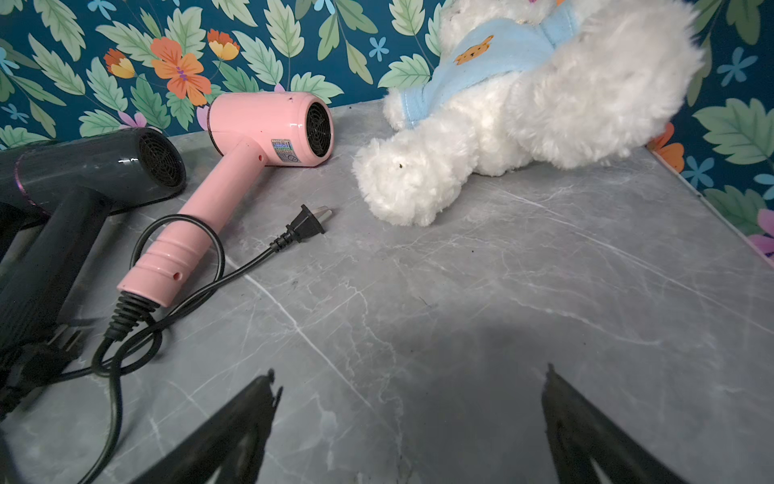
side offset from the jaws to the handle located at 165,266 = 18.4 cm left
remaining fingertip advance to the white teddy bear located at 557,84 = 11.1 cm
sideways alignment to the pink hair dryer = 13.3 cm left
the pink hair dryer vert. offset from the tool axis, wrist cam = 5.6 cm up
